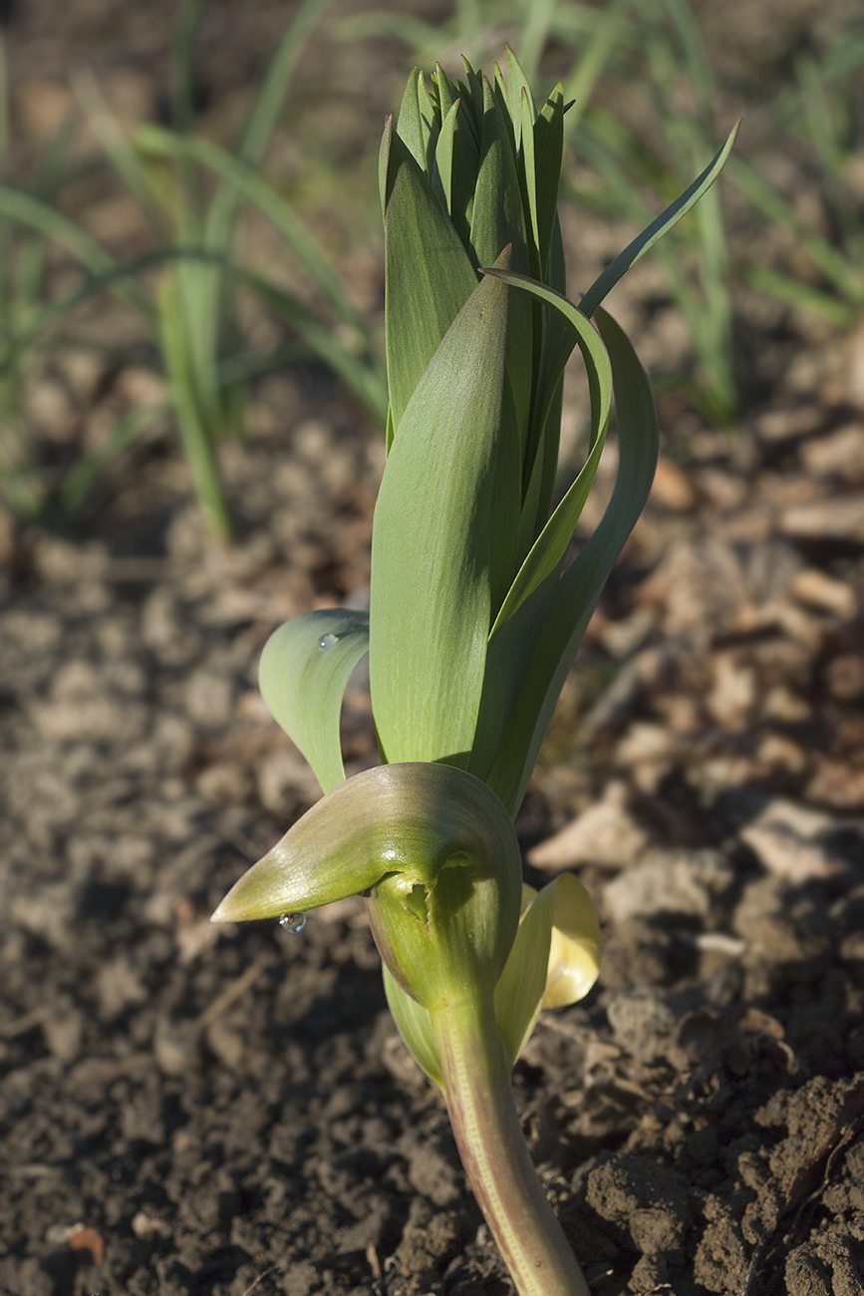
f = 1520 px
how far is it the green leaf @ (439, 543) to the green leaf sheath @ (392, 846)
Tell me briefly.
Roughly 45 millimetres in a straight line.
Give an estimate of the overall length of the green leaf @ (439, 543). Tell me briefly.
I make the green leaf @ (439, 543) about 82 millimetres.
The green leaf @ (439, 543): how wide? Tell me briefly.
17 millimetres, roughly.
